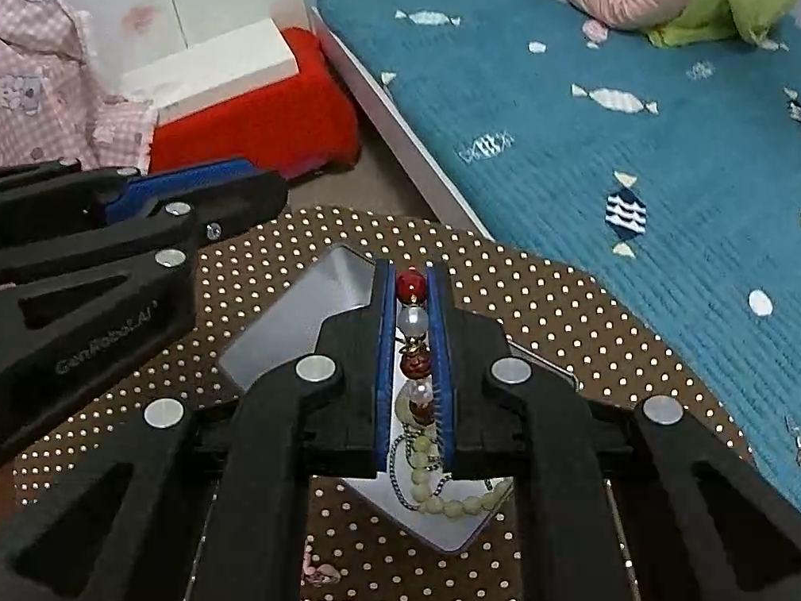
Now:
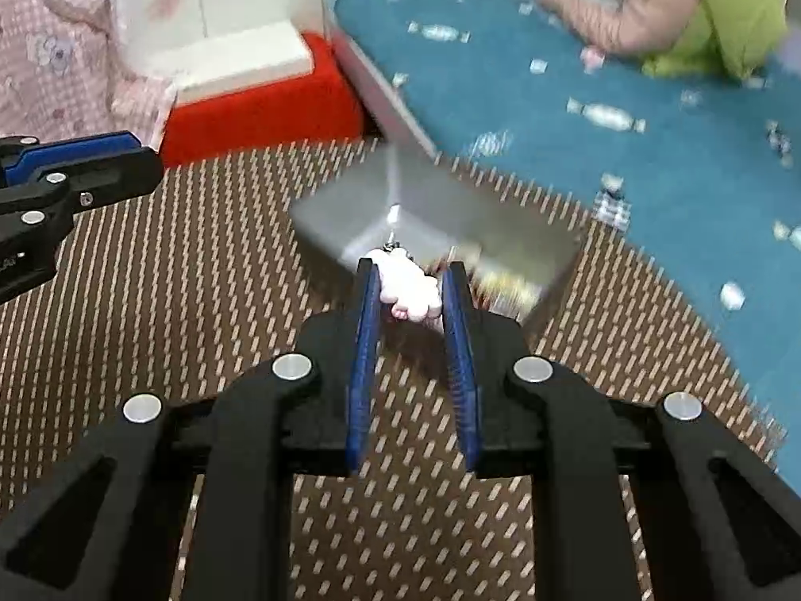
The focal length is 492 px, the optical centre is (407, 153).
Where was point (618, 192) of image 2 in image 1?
[631, 191]
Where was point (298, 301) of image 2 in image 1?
hidden
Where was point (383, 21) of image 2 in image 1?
[369, 10]
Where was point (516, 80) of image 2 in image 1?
[514, 66]
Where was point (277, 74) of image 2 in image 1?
[262, 80]
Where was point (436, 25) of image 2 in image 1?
[424, 11]
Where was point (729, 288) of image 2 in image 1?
[756, 293]
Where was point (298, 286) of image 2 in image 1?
hidden
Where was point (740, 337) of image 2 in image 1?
[769, 348]
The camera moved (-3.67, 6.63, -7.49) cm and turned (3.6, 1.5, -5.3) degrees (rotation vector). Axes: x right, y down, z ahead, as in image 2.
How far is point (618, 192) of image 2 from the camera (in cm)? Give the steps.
Same point in image 1: (631, 191)
Lens distortion: too large to triangulate
Depth: about 78.8 cm
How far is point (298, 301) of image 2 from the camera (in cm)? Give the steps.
Same point in image 1: hidden, so can't triangulate
Depth: about 30.5 cm
